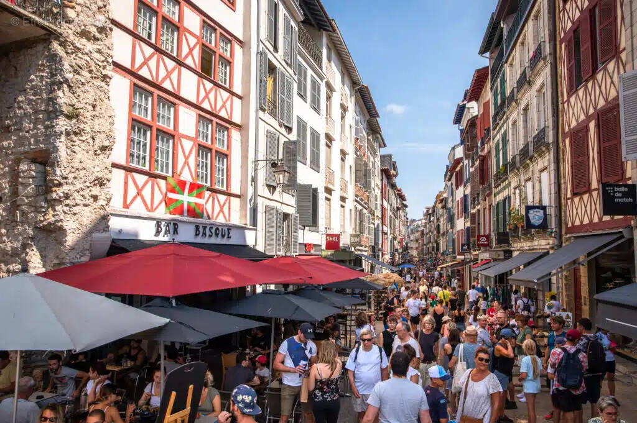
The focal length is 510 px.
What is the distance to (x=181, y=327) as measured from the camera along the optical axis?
20.7ft

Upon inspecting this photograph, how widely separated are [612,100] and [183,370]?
1178 cm

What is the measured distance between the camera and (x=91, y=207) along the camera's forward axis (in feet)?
31.3

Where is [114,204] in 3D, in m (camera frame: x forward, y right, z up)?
(10.41, -4.14, 0.14)

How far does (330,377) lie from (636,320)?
349 centimetres

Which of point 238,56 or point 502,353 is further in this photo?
point 238,56

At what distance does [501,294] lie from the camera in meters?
25.8

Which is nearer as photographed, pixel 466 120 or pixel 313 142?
pixel 313 142

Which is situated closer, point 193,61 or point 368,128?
point 193,61

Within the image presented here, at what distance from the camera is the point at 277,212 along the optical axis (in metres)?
17.7

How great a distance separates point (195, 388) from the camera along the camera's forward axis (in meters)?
5.21

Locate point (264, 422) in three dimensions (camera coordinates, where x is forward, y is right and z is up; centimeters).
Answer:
(760, -80, -313)

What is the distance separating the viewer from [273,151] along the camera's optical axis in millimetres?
17109

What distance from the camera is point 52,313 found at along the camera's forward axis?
4.53 meters

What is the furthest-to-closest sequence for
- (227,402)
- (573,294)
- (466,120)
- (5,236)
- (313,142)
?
(466,120)
(313,142)
(573,294)
(5,236)
(227,402)

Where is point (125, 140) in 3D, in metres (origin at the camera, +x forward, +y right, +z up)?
(10.70, -4.01, 1.48)

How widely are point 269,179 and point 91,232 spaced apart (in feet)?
26.1

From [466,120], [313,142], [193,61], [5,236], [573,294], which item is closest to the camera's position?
[5,236]

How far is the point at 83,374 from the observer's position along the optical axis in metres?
7.42

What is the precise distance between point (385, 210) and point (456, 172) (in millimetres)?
11518

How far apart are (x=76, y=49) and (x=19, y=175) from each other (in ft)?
8.15

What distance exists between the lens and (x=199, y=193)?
12.9 m

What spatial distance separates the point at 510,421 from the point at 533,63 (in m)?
14.4
